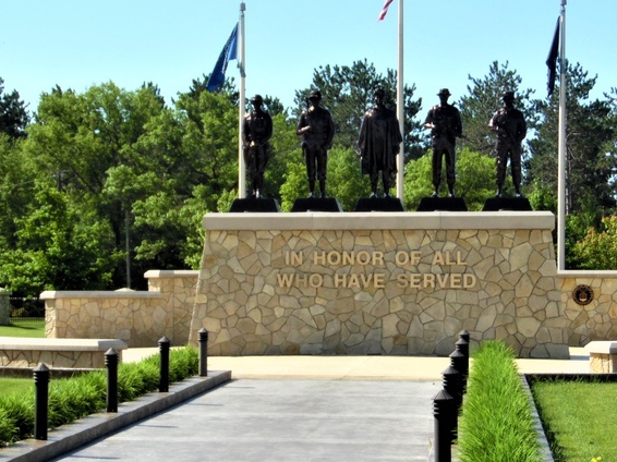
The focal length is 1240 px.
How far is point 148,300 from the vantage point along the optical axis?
29.4 metres

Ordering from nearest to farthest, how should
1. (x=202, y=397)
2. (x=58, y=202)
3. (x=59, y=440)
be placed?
(x=59, y=440) → (x=202, y=397) → (x=58, y=202)

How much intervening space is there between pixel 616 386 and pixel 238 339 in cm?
951

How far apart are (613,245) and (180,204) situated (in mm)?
22187

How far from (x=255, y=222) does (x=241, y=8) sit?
813cm

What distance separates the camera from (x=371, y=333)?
26296 mm

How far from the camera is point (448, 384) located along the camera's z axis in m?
12.9

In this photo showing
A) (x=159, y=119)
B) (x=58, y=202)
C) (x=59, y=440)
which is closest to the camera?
(x=59, y=440)

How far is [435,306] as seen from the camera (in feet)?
85.9

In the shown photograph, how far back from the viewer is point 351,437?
13.9 metres

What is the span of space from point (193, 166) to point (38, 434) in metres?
53.2

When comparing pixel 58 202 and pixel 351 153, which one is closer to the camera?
pixel 58 202

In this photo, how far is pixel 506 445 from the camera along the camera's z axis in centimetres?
931

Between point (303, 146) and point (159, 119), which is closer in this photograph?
point (303, 146)

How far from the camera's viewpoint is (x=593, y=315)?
102ft

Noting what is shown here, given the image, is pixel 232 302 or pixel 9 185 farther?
pixel 9 185

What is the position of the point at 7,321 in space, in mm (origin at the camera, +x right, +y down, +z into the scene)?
(-11515, 3468, 46750)

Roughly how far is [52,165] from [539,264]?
154ft

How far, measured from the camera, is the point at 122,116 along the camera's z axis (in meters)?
69.2

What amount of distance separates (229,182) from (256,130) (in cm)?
3694

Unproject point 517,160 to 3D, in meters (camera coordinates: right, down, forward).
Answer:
(4.61, -1.55, 27.75)

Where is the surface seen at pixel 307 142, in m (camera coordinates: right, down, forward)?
(-0.02, -1.90, 26.69)

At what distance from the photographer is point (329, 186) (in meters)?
65.3
